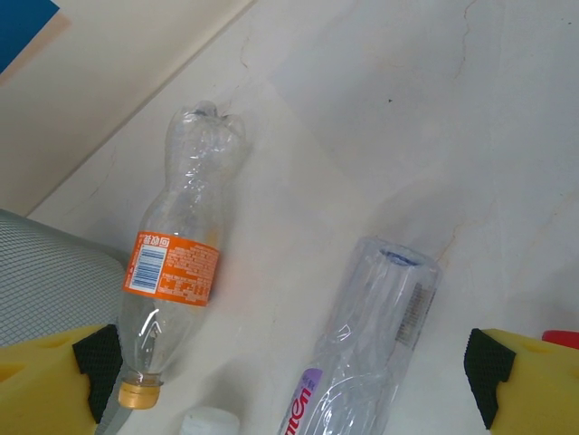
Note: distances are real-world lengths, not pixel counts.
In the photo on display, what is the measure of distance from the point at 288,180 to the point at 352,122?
75mm

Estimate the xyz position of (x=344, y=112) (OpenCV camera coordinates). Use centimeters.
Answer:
(5.0, -9.3, 31.4)

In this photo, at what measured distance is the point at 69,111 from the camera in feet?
1.544

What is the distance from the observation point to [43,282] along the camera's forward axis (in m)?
0.261

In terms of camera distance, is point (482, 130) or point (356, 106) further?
point (356, 106)

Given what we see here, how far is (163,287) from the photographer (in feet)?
0.878

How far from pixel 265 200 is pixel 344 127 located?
95 mm

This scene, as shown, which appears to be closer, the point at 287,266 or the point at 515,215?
the point at 515,215

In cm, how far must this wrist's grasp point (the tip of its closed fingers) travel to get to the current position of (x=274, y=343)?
19.2

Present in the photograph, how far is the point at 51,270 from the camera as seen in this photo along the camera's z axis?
271 mm

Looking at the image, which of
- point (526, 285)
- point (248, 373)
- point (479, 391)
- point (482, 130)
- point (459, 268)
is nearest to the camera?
point (479, 391)

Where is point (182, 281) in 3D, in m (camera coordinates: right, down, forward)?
(-0.081, 0.049, 0.273)

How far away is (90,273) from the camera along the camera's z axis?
30.9cm

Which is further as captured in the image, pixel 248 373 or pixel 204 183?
pixel 204 183

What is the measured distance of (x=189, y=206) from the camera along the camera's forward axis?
30.4 cm

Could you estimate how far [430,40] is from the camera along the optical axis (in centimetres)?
29.7

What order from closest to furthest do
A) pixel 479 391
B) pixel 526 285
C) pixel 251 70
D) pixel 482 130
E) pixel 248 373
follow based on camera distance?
pixel 479 391
pixel 526 285
pixel 482 130
pixel 248 373
pixel 251 70

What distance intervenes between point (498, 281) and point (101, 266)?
322 millimetres

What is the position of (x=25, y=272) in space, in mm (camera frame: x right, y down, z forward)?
(-185, 39, 249)

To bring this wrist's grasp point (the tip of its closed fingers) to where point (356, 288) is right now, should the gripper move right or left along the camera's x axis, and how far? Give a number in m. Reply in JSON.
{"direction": "right", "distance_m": 0.039}

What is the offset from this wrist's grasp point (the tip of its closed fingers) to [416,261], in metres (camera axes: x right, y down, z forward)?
(0.077, -0.007, 0.122)

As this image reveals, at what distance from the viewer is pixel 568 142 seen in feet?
0.735

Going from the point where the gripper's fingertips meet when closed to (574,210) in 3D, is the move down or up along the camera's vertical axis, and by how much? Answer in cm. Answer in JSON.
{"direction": "up", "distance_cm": 3.8}

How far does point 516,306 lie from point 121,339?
0.282 meters

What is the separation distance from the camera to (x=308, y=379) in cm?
20.4

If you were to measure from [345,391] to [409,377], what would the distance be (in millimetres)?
54

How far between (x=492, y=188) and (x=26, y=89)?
20.28 inches
